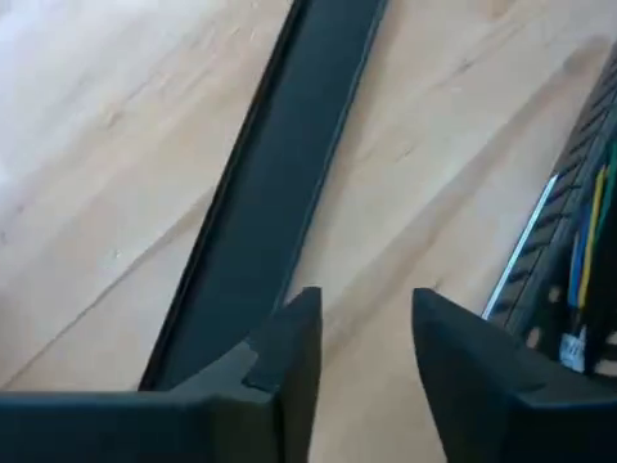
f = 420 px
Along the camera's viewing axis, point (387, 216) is 22.3 cm out.
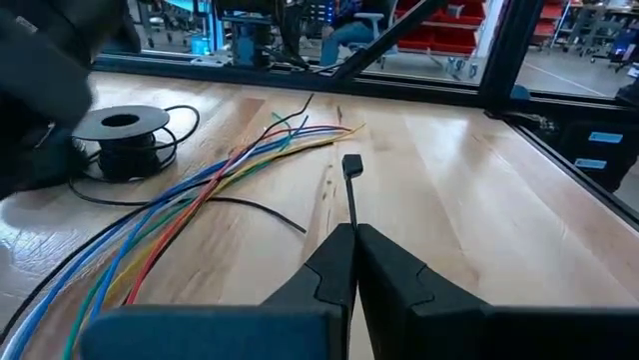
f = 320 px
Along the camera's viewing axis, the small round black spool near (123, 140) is 21.7 cm out.
